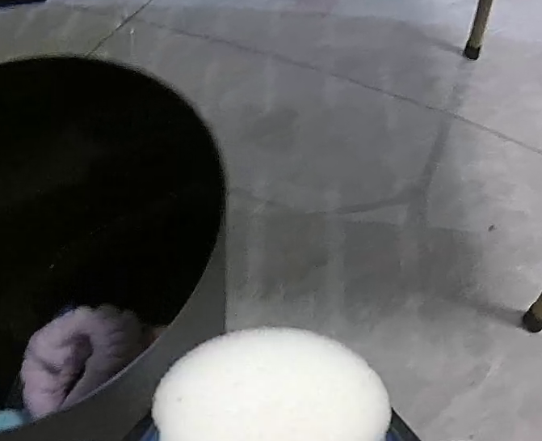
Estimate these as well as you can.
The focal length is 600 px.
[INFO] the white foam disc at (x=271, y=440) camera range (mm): 109
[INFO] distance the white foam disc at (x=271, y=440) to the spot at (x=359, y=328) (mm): 427
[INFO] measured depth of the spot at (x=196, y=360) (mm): 128
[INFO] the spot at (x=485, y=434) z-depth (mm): 464
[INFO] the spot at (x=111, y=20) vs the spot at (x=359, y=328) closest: spot at (x=359, y=328)
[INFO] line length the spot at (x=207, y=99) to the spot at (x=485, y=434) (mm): 481
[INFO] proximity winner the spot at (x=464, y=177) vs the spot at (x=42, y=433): spot at (x=42, y=433)
